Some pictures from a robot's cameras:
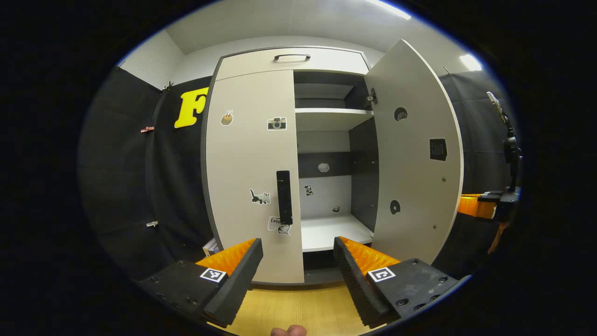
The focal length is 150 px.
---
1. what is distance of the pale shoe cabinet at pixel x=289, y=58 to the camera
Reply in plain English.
Around 0.360 metres.
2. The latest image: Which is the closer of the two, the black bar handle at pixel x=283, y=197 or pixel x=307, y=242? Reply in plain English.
The black bar handle at pixel x=283, y=197 is the nearer one.
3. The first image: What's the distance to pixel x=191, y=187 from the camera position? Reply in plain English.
The camera is 0.734 metres from pixel x=191, y=187.
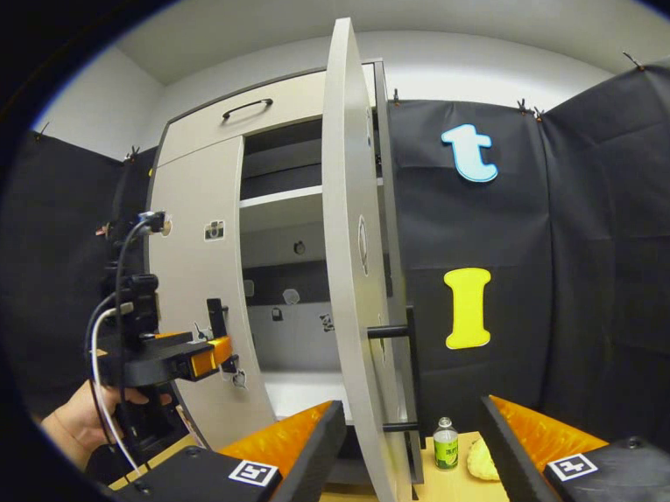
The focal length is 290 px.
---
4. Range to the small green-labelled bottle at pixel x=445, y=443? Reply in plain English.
Roughly 0.405 metres from the viewpoint.
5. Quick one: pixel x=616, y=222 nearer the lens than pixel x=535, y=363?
yes
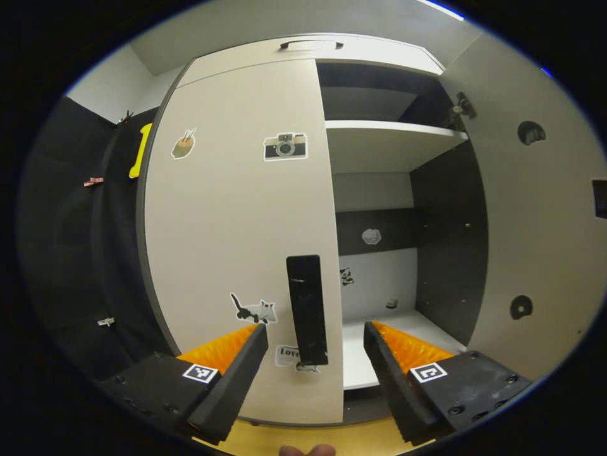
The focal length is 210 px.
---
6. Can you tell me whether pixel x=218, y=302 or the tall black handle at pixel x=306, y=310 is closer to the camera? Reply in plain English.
That would be the tall black handle at pixel x=306, y=310.
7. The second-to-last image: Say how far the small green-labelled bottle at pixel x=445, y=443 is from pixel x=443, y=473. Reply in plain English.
Roughly 0.150 metres.
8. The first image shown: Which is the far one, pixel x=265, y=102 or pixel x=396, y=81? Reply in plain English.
Pixel x=265, y=102.
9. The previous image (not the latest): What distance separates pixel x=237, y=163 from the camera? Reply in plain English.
About 0.431 metres.
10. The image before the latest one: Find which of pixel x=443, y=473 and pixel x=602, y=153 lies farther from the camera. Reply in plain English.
Pixel x=602, y=153 is further.
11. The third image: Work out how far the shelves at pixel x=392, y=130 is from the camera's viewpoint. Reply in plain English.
I'd estimate 0.249 metres.
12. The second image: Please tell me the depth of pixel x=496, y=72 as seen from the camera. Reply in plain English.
The camera is 0.882 metres from pixel x=496, y=72.
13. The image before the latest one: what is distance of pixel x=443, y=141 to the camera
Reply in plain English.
The depth is 0.822 metres.
